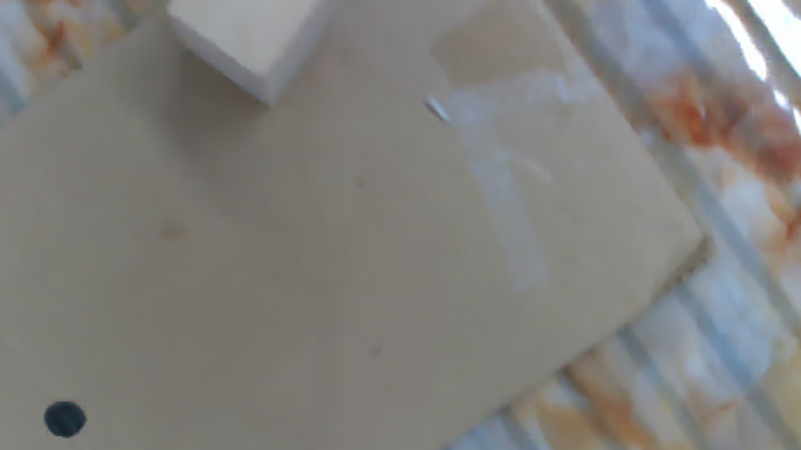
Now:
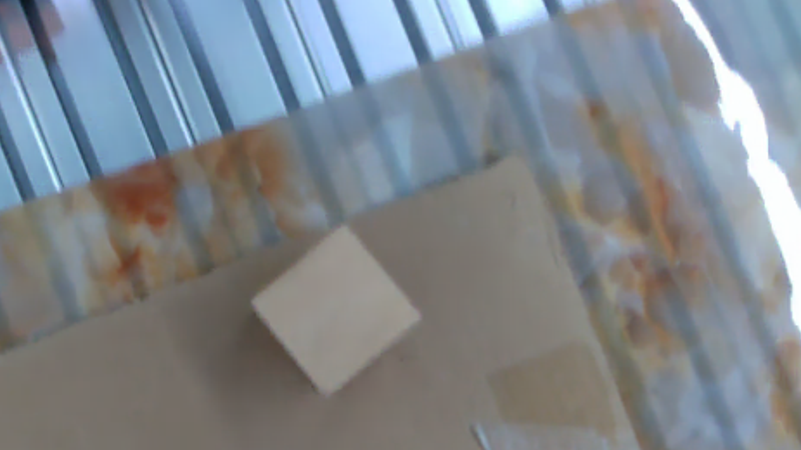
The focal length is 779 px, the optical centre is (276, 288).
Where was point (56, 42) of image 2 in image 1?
out of view
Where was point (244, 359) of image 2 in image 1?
[190, 99]
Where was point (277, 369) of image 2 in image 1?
[224, 100]
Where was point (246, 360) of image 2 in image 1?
[192, 100]
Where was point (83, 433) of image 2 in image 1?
[58, 210]
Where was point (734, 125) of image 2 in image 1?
out of view
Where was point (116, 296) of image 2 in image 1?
[52, 75]
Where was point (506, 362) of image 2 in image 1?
[443, 30]
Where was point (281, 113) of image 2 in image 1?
out of view
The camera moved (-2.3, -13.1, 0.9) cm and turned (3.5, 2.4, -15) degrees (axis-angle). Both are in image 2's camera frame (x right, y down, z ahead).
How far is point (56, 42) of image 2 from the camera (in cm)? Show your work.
In image 1: out of view, so can't triangulate
Depth by eye ≈ 45.2 cm
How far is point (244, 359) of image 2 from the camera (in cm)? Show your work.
In image 1: (190, 99)
Lens distortion: small
Corrected for the turn = (190, 99) rotated by (-3.5, -2.4, 15) degrees = (204, 128)
Parallax in y = 128 − 359 = -231 px
Pixels from centre = 128 − 288 = -160 px
Depth = (focal length × move down − pixels from centre × move ahead) ÷ parallax = (779 × (-13.1) − (-160) × 0.9) ÷ (-231) = (-10204.9 − (-144)) ÷ (-231) = -10060.9 ÷ (-231) = 43.6 cm
